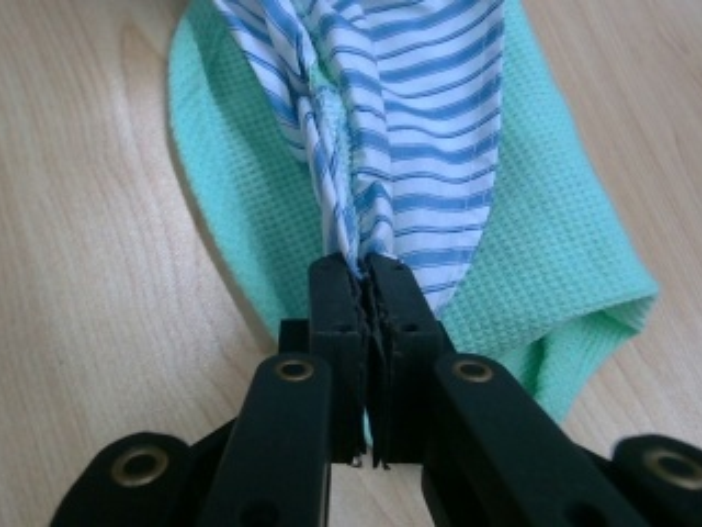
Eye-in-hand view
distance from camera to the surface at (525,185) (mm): 146
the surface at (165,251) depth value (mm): 119
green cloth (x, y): (542,264)
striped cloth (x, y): (411,108)
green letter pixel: not in view
